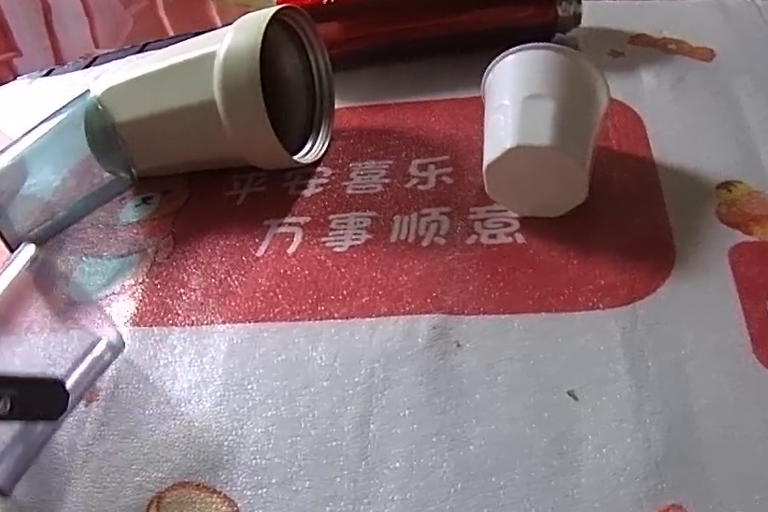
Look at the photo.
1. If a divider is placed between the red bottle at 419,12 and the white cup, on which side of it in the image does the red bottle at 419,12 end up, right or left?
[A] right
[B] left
B
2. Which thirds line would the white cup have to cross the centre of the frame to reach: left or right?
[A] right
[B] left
B
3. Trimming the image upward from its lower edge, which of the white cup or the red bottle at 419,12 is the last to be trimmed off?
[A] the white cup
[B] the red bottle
B
